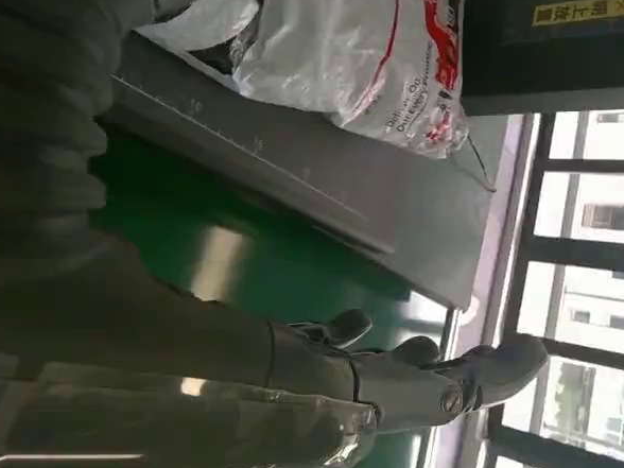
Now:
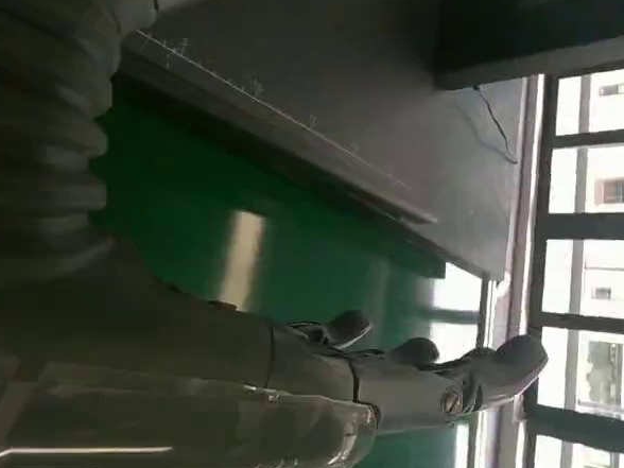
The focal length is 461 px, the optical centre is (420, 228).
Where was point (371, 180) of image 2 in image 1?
[325, 211]
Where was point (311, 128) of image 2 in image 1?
[259, 157]
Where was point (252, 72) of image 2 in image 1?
[194, 98]
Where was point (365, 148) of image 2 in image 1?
[321, 177]
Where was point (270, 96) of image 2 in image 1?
[213, 123]
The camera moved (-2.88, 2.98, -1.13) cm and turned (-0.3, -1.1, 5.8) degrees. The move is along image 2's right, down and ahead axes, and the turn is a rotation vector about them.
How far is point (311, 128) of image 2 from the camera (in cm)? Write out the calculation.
Same point in image 1: (259, 157)
Lens distortion: small
Corrected for the turn = (259, 157) rotated by (0.3, 1.1, -5.8) degrees = (262, 171)
Parallax in x = 262 - 311 = -49 px
Pixels from centre = 262 - 420 = -158 px
Depth = (focal length × move right - pixels from centre × move ahead) / parallax = (461 × (-2.88) - (-158) × (-1.13)) / (-49) = (-1327.68 - 178.54) / (-49) = -1506.22 / (-49) = 30.7 cm
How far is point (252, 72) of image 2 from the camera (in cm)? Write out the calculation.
Same point in image 1: (194, 98)
Lens distortion: small
Corrected for the turn = (194, 98) rotated by (0.3, 1.1, -5.8) degrees = (193, 120)
Parallax in x = 193 - 252 = -59 px
Pixels from centre = 193 - 420 = -227 px
Depth = (focal length × move right - pixels from centre × move ahead) / parallax = (461 × (-2.88) - (-227) × (-1.13)) / (-59) = (-1327.68 - 256.51) / (-59) = -1584.19 / (-59) = 26.9 cm
